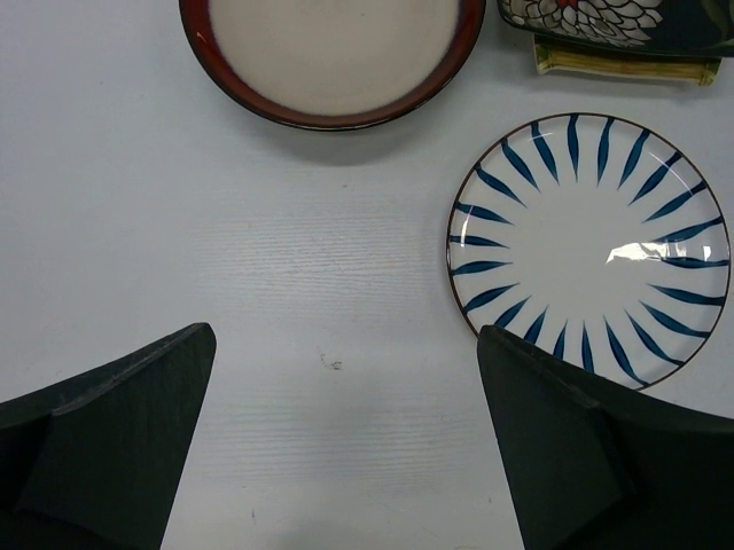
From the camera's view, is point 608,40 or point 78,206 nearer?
point 608,40

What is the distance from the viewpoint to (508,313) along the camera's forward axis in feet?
1.05

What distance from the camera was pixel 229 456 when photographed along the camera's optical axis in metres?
0.31

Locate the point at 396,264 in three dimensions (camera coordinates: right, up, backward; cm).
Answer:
(2.4, 1.3, -32.2)

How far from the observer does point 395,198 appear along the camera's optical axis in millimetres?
326

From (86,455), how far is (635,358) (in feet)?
1.12

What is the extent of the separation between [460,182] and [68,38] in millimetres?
312

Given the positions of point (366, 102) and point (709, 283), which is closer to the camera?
point (366, 102)

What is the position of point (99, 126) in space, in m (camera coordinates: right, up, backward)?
(-0.193, 0.115, -0.326)

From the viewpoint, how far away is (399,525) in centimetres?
30.8

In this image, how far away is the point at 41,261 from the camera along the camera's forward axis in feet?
1.04

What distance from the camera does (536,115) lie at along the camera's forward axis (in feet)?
1.09

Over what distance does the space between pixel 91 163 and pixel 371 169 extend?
20.4 cm

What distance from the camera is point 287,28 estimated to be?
0.31m

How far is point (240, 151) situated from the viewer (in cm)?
32.6

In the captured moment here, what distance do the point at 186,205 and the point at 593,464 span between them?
30.9 cm

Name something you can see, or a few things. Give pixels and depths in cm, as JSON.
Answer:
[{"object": "striped plate", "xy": [591, 246], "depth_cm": 32.5}]

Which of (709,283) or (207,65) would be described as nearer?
(207,65)
